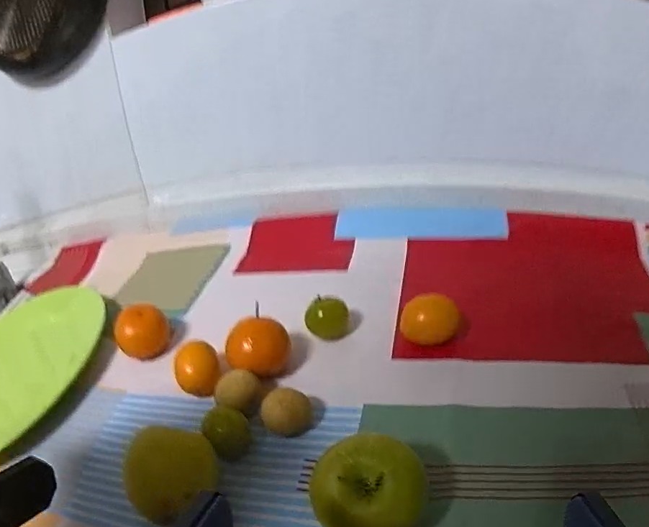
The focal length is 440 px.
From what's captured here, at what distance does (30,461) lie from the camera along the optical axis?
0.10 meters

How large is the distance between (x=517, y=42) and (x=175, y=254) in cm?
38.1

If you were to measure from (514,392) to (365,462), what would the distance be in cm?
11.6

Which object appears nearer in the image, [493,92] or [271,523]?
[271,523]

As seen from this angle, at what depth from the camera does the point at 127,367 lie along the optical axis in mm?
304

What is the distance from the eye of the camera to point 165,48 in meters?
0.40

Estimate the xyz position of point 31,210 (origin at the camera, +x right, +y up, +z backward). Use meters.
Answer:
(-0.424, 0.102, -0.539)

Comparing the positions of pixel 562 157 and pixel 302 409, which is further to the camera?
pixel 562 157

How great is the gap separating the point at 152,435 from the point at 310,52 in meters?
0.34

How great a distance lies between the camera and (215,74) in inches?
15.95

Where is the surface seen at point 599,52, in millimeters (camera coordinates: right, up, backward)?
(227, 207, -310)

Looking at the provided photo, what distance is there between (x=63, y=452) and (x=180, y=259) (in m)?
0.23

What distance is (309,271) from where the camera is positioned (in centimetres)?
37.5

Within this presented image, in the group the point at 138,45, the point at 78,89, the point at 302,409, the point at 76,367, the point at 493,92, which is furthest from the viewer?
the point at 78,89

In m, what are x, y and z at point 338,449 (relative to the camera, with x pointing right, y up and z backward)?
(0.004, -0.074, -0.166)

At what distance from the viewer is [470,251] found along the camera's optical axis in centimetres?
35.7

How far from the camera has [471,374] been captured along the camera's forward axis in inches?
9.64

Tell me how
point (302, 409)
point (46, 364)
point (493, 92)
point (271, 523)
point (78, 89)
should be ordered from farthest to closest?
point (78, 89) > point (493, 92) > point (46, 364) > point (302, 409) > point (271, 523)

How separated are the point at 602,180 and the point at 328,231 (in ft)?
0.88

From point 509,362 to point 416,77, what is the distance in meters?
0.26

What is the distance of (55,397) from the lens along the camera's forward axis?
0.26 metres

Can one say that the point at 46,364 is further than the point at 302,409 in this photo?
Yes

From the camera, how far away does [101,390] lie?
0.29 metres
